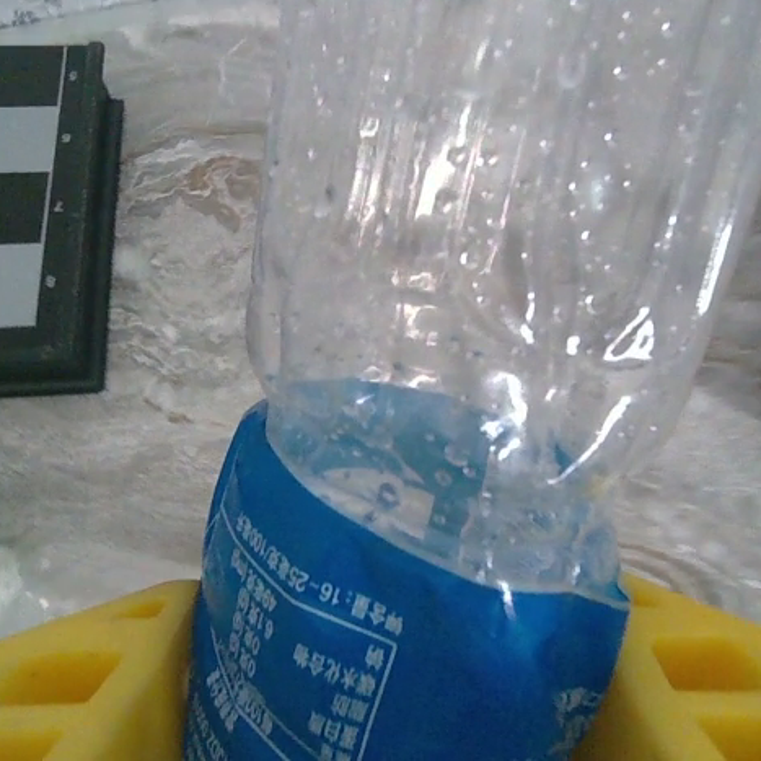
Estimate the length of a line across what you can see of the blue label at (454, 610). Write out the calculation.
True span ≈ 4.7 cm
Edge pixels: (202, 579), (622, 632)
Span in pixels = √((622 - 202)² + (632 - 579)²) = 423 px
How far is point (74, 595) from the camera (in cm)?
27.2
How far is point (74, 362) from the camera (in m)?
0.28
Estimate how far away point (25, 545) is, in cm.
27.8
